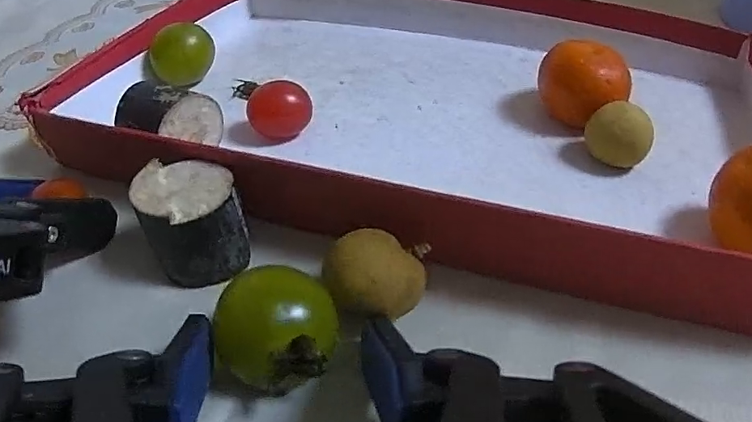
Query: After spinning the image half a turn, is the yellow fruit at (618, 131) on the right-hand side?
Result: no
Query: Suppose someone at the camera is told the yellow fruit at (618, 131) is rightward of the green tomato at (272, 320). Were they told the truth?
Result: yes
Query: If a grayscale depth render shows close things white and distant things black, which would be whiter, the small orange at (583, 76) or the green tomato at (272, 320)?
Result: the green tomato
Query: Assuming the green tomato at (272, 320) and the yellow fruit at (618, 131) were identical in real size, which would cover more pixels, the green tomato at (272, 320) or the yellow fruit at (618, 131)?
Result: the green tomato
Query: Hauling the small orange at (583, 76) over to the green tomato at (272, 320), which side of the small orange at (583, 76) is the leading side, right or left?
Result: left
